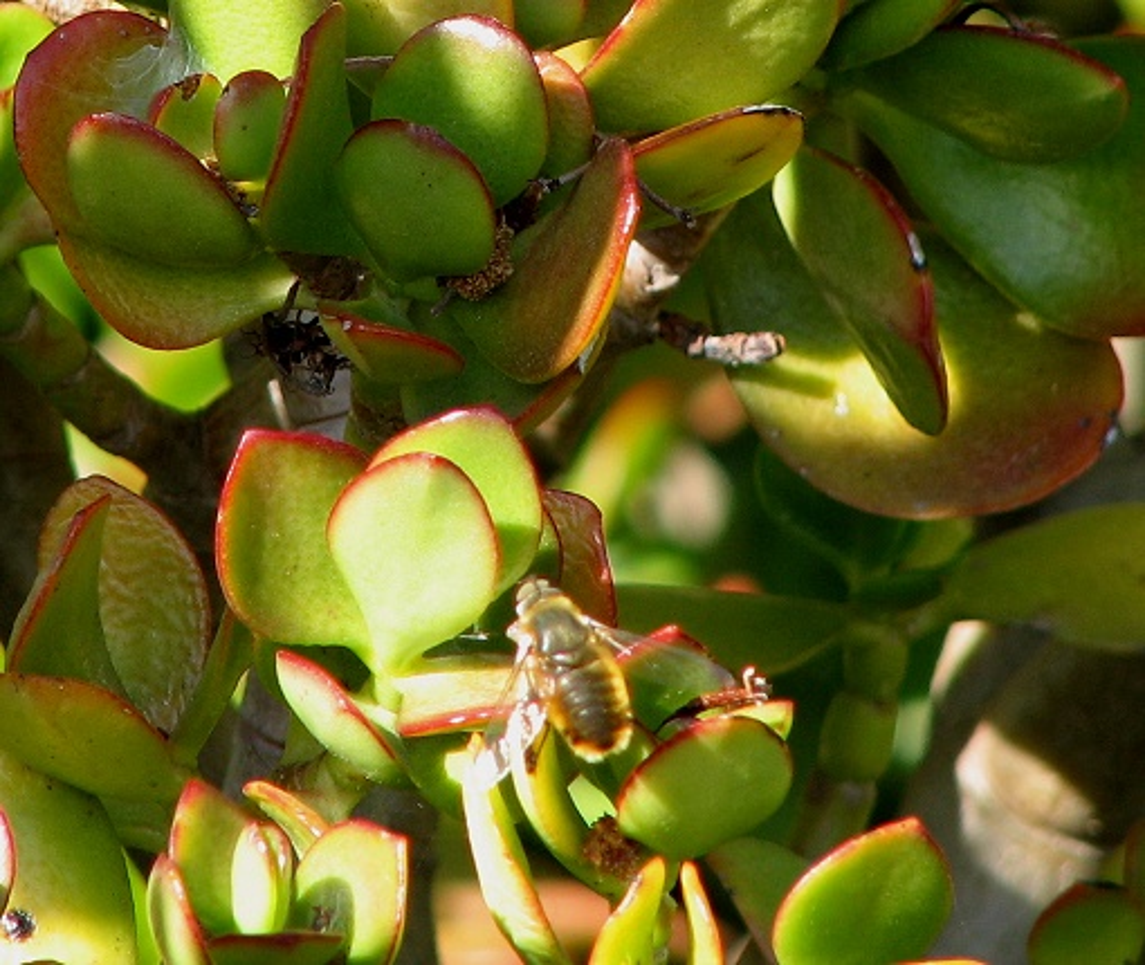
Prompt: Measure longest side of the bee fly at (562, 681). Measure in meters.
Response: 0.013

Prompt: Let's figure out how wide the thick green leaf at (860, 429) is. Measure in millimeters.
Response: 24

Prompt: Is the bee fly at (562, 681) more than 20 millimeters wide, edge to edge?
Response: No.

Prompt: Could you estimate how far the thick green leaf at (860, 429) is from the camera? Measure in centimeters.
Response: 25.2

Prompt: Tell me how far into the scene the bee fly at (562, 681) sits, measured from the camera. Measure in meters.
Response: 0.205

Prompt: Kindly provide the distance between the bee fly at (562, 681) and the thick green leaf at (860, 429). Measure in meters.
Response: 0.057

